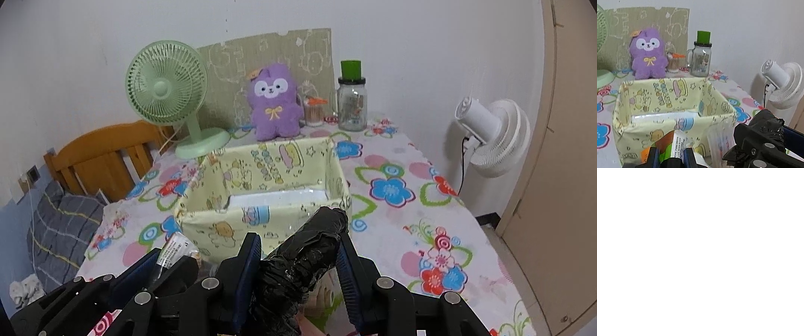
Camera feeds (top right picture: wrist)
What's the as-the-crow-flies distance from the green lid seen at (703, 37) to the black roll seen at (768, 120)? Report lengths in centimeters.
~51.1 centimeters
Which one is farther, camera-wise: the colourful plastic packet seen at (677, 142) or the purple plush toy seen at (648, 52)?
The purple plush toy lies farther out.
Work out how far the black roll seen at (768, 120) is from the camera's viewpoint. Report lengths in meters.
The depth is 0.135 meters.
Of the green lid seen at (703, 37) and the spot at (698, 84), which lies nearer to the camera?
The spot at (698, 84) is nearer.
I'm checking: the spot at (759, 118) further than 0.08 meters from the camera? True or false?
true
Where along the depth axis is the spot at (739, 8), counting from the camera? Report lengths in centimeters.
The camera is 74.1 centimeters from the spot at (739, 8).
